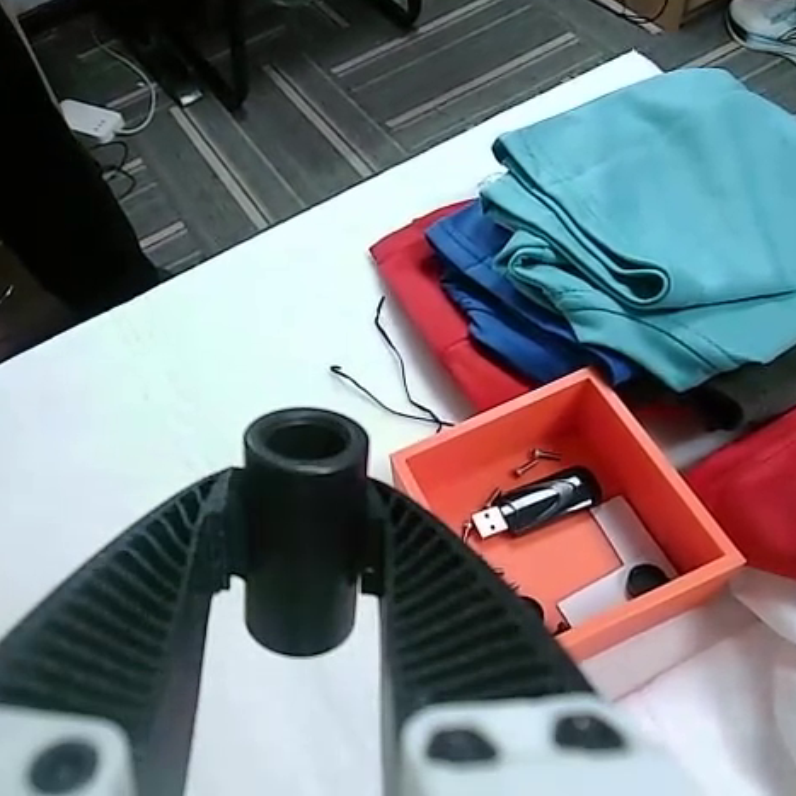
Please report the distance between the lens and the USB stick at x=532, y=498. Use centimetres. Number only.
34.2
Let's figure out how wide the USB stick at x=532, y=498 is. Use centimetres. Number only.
1.8
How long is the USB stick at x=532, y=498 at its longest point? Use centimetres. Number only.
5.8
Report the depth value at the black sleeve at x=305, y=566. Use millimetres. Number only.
130
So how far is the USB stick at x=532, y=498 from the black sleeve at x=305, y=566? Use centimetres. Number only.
23.4
